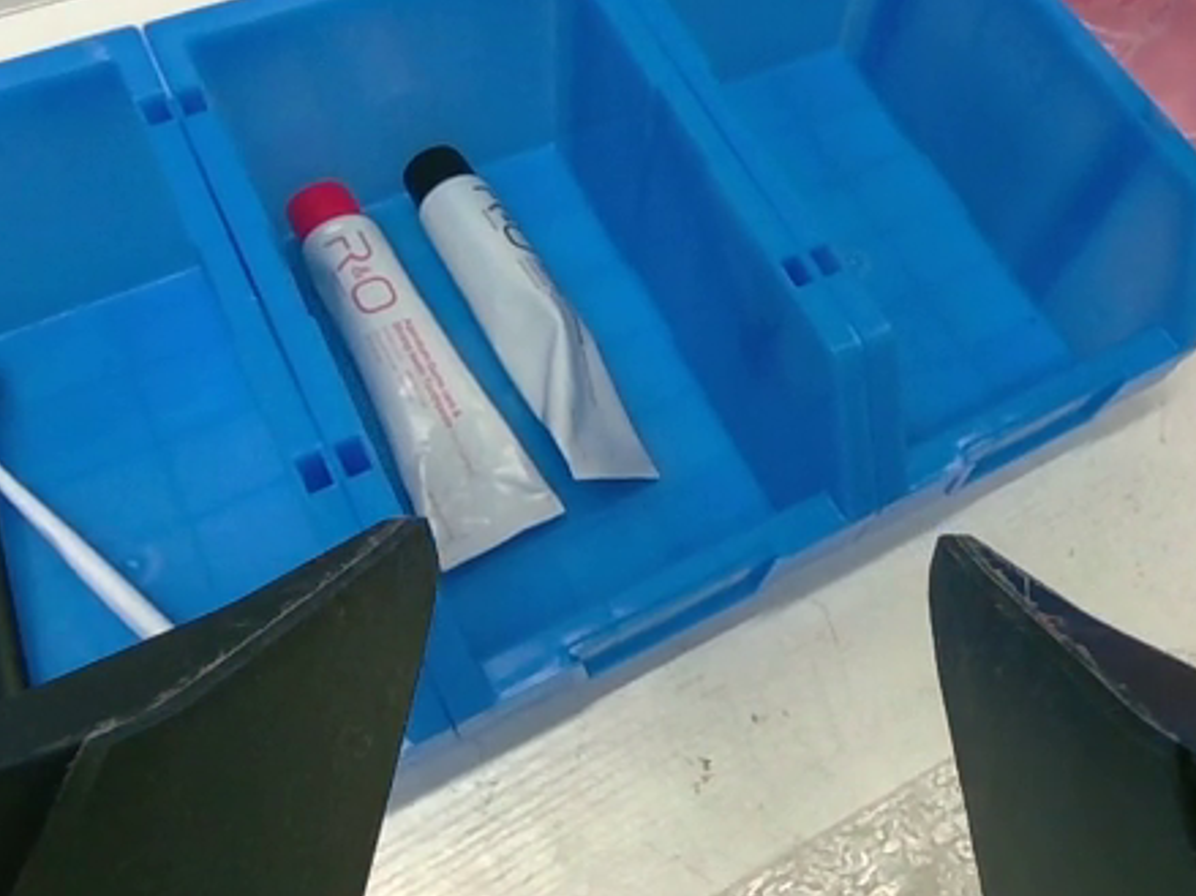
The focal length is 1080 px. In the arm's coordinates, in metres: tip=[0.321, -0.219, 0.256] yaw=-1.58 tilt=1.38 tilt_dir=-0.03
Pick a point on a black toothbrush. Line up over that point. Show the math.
Black toothbrush: pixel (1, 635)
Where the gripper would land: (609, 815)
Offset right in the image ≈ -0.199 m
Offset up in the image ≈ 0.043 m
Image right, in the arm's axes = (cos(yaw), sin(yaw)) = (cos(-1.58), sin(-1.58)) = (-0.009, -1.000)
Image up, in the arm's axes = (-sin(yaw), cos(yaw)) = (1.000, -0.009)
Move = offset right × image right + offset up × image up = -0.199 × (-0.009, -1.000) + 0.043 × (1.000, -0.009) = (0.045, 0.199) m
New position = tip + move = (0.321, -0.219) + (0.045, 0.199) = (0.366, -0.020) m
Length of the move = √(0.045² + 0.199²) = 0.204 m
Lined up already (within 0.02 m)? 0.204 ≥ 0.02, so no
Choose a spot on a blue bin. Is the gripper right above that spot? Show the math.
Blue bin: pixel (1001, 211)
Where the gripper would land: (609, 815)
Offset right in the image ≈ 0.151 m
Offset up in the image ≈ 0.247 m
Image right, in the arm's axes = (cos(yaw), sin(yaw)) = (cos(-1.58), sin(-1.58)) = (-0.009, -1.000)
Image up, in the arm's axes = (-sin(yaw), cos(yaw)) = (1.000, -0.009)
Move = offset right × image right + offset up × image up = 0.151 × (-0.009, -1.000) + 0.247 × (1.000, -0.009) = (0.246, -0.153) m
New position = tip + move = (0.321, -0.219) + (0.246, -0.153) = (0.567, -0.372) m
Length of the move = √(0.246² + (-0.153)²) = 0.290 m
Lined up (within 0.02 m)? 0.290 ≥ 0.02, so no
